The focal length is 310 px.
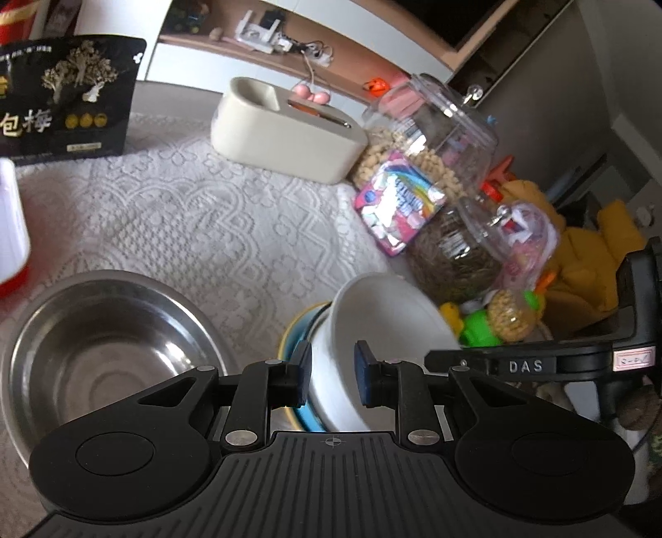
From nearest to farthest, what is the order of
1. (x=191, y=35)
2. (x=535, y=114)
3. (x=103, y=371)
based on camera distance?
1. (x=103, y=371)
2. (x=191, y=35)
3. (x=535, y=114)

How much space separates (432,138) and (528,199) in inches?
42.96

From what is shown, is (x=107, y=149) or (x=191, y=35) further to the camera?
(x=191, y=35)

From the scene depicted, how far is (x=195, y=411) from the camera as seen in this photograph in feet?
0.222

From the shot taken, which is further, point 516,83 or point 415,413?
point 516,83

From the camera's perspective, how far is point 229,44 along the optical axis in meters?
1.174

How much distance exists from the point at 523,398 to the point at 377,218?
0.447 m

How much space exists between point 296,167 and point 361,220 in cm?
13.4

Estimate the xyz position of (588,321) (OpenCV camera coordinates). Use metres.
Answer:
(0.984, 0.187, 0.886)

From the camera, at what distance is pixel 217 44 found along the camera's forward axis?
1.118 meters

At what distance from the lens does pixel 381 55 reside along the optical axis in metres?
1.447

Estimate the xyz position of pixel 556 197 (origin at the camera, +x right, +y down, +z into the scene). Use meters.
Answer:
(3.197, -1.092, 3.529)

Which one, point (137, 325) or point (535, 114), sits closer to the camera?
point (137, 325)

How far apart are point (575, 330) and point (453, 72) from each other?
5.597ft

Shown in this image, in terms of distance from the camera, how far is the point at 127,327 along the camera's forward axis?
19.9 cm

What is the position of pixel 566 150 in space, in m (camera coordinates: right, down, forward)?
(3.082, -1.631, 3.008)

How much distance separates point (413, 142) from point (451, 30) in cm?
174.6

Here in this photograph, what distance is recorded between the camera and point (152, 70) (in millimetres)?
1052

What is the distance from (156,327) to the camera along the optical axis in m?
0.206

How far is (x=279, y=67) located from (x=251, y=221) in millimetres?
1386

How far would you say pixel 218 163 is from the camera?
0.403 meters

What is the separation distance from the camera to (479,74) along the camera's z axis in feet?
5.754

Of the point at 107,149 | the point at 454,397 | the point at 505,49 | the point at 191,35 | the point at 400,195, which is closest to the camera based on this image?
the point at 454,397
